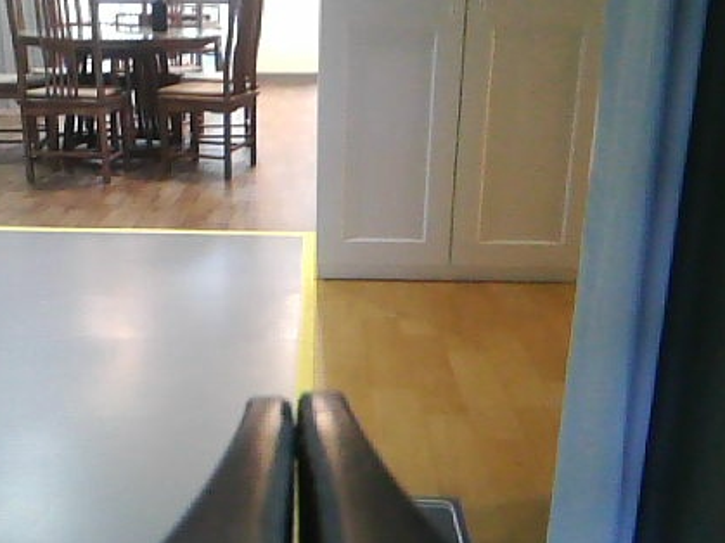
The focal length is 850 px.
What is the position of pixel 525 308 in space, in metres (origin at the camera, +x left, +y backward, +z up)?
(-0.507, -2.746, -0.116)

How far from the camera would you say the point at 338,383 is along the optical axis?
2259 mm

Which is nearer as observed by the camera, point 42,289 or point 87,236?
point 42,289

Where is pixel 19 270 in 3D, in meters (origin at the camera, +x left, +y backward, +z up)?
(1.238, -3.024, 0.001)

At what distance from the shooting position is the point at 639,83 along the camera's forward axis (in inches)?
41.47

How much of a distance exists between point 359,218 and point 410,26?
25.71 inches

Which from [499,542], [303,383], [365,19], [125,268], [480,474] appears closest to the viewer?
[499,542]

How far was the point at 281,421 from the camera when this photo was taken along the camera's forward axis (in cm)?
10.8

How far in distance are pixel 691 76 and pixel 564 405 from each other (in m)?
0.454

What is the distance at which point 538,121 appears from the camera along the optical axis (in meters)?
2.846

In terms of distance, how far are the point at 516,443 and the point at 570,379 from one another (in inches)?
33.20

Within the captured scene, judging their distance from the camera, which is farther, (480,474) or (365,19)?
(365,19)

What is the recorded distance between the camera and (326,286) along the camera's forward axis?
9.530ft

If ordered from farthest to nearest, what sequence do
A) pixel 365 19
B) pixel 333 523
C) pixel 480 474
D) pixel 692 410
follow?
1. pixel 365 19
2. pixel 480 474
3. pixel 692 410
4. pixel 333 523

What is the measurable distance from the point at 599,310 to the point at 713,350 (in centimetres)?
16.4

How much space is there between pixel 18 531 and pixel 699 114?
1.404m

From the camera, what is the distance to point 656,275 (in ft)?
3.662

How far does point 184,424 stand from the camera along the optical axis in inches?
80.00

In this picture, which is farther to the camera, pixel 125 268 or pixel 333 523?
pixel 125 268

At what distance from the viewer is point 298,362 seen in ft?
7.646

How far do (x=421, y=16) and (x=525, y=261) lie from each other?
909 mm

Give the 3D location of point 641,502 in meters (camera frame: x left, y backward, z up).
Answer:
(-0.375, -1.221, -0.313)

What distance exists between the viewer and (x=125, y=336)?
2.495 metres
